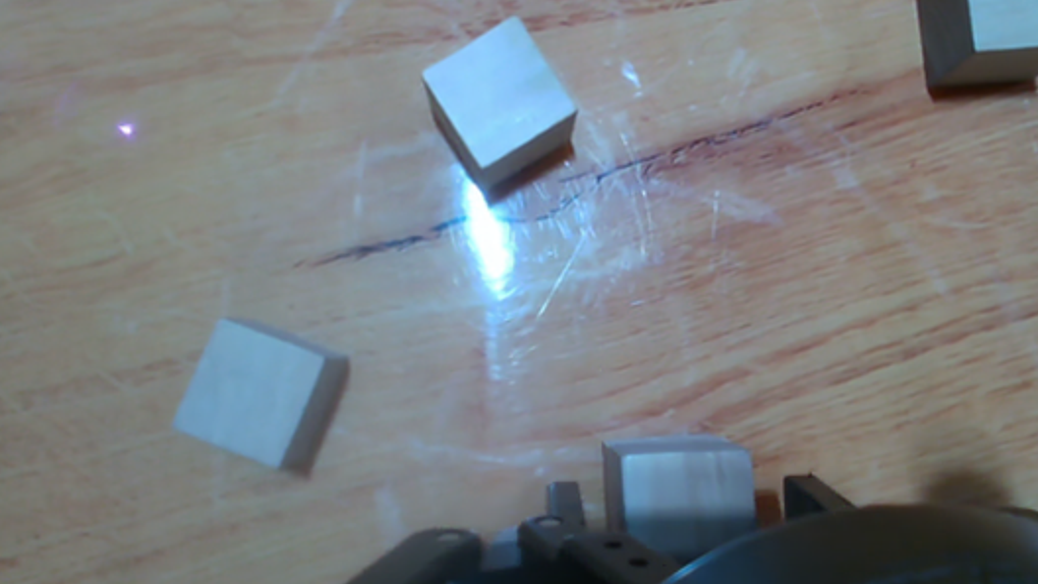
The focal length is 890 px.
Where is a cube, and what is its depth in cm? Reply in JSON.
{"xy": [270, 378], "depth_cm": 22.4}
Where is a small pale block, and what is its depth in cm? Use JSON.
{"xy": [1003, 16], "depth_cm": 23.1}
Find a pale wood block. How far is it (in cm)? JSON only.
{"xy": [681, 494], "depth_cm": 20.2}
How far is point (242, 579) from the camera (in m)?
0.249
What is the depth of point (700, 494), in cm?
20.1
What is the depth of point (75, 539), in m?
0.250
